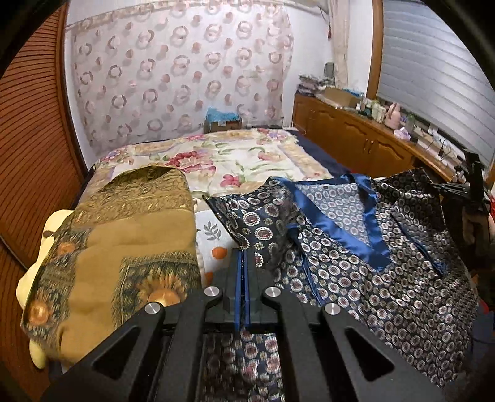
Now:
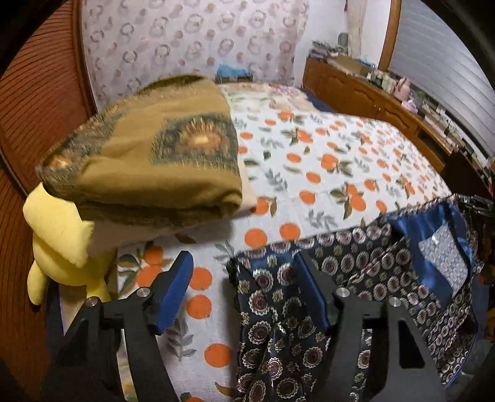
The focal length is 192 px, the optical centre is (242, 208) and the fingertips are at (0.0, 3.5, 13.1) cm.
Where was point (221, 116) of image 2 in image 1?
[181, 256]
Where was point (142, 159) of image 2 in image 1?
[106, 326]
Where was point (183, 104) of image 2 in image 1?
[144, 231]
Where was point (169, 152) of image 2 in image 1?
[130, 316]
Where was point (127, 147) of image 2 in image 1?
[90, 305]
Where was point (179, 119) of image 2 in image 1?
[139, 261]
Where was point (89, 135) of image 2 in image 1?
[56, 272]
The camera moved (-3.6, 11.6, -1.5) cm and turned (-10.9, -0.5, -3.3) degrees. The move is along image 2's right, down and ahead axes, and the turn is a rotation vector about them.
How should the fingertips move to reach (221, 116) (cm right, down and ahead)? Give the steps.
Match in image 1: (181, 256)
Lens distortion: too large to triangulate
Estimated depth ~ 20.3 cm
Right of the camera ~ -2.5 cm
Down from the camera ~ -10.6 cm
From the fingertips = (right, down, depth) - fingertips = (-2.5, -10.6, 20.3) - (0.0, 3.5, 13.1) = (-2.5, -14.1, 7.2) cm
Between the fingers? no
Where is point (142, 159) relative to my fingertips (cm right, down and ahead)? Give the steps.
Match in image 1: (106, 326)
Lens distortion: too large to triangulate
Estimated depth ~ 14.3 cm
Right of the camera ~ -8.5 cm
Down from the camera ~ -4.2 cm
From the fingertips = (right, down, depth) - fingertips = (-8.5, -4.2, 14.3) - (0.0, 3.5, 13.1) = (-8.5, -7.7, 1.2) cm
Between the fingers? no
